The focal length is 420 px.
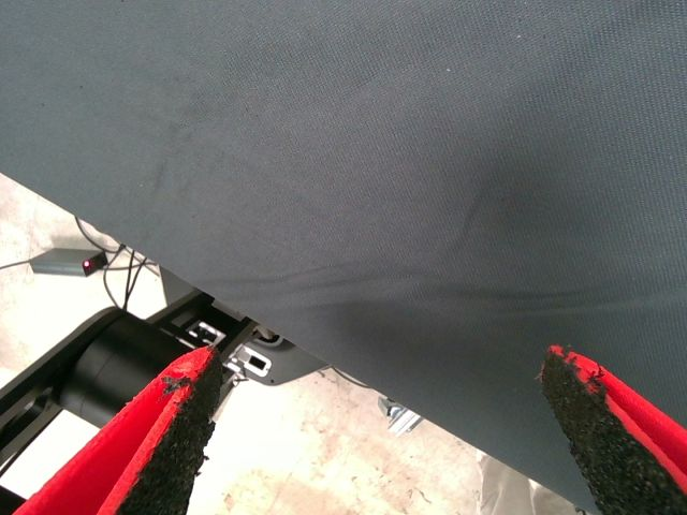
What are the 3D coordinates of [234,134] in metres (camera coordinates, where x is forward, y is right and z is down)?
(0.159, -0.043, -0.051)

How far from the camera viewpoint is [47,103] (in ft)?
0.564

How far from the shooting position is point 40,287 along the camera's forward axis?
1377 millimetres

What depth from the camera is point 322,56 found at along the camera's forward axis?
5.52 inches

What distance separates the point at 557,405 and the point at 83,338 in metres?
0.488

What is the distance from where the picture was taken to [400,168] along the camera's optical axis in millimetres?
150

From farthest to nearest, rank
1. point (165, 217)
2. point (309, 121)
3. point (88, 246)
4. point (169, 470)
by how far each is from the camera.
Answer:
point (88, 246) > point (165, 217) > point (309, 121) > point (169, 470)

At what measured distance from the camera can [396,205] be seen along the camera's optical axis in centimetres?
15.7

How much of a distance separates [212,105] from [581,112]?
12.9cm

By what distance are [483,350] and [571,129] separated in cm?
9.1

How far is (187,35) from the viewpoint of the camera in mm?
147

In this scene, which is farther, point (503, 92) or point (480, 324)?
point (480, 324)

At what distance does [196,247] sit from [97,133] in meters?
0.062

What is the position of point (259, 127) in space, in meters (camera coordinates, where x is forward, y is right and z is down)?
(0.156, -0.033, -0.052)

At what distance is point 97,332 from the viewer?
460 millimetres

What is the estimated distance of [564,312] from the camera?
159mm

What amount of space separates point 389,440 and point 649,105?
1.523 metres

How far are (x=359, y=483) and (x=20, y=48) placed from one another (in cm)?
173.8

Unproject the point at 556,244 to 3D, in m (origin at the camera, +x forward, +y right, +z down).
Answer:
(0.149, 0.076, -0.008)

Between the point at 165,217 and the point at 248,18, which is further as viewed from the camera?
the point at 165,217

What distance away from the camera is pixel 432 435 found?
1.426 meters

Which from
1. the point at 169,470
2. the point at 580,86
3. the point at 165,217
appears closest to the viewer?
the point at 169,470

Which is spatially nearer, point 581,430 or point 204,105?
point 581,430
